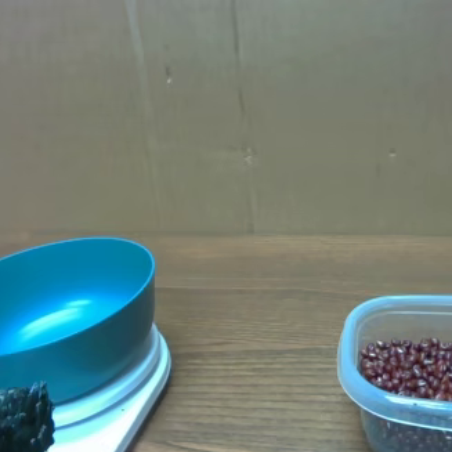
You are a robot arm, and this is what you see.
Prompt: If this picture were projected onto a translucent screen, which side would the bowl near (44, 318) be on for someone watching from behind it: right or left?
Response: right

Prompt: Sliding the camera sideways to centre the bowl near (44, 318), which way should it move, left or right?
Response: left

